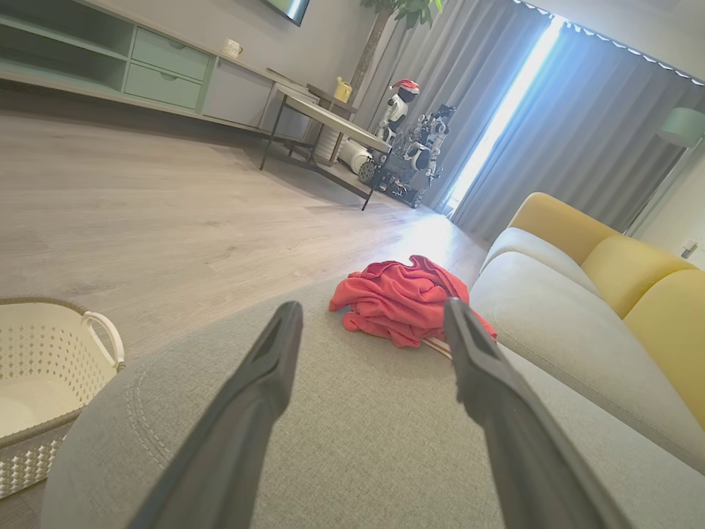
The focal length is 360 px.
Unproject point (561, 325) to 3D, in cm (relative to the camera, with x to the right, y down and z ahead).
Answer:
(50.6, 14.7, 83.5)

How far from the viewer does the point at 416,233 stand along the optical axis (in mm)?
2625

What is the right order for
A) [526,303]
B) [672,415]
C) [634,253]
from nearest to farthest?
[672,415] → [526,303] → [634,253]

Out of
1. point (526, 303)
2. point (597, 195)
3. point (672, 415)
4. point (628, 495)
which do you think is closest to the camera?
point (628, 495)

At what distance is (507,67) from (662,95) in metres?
1.390

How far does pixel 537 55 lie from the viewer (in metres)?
3.358

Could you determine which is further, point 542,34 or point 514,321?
point 542,34

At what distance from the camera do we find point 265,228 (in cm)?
150.9

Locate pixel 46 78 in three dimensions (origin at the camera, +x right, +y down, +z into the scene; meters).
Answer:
(-1.178, -0.716, 1.405)

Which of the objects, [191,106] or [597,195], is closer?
[191,106]

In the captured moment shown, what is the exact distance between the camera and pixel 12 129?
1290 mm

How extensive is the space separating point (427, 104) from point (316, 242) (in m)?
2.879

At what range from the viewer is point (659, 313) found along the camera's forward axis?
49.37 inches

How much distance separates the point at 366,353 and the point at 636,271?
188.6cm

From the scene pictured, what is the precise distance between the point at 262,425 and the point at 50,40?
210.0 centimetres

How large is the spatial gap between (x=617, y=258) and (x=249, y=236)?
2.029 meters

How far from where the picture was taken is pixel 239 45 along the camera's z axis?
219.2 centimetres

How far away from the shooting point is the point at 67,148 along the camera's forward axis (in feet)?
4.444

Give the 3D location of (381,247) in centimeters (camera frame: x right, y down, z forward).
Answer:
(16.0, -8.9, 196.9)

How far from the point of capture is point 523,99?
3.460 metres

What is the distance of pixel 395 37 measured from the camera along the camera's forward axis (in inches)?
152.25

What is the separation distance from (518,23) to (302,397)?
13.929ft

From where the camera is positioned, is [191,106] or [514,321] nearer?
[514,321]
